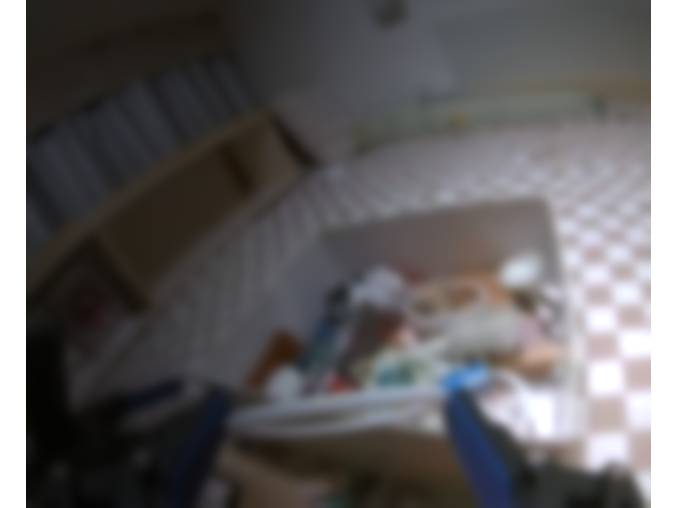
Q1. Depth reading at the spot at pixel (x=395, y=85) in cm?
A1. approximately 110.9 cm

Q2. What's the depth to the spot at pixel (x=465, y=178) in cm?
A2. approximately 65.4 cm

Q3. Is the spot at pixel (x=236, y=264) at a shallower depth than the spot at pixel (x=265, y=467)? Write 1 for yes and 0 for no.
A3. 0

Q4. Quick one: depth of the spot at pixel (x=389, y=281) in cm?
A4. approximately 34.8 cm

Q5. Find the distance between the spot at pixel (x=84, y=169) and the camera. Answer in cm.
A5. approximately 76.2 cm

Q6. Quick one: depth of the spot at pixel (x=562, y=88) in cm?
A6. approximately 79.1 cm

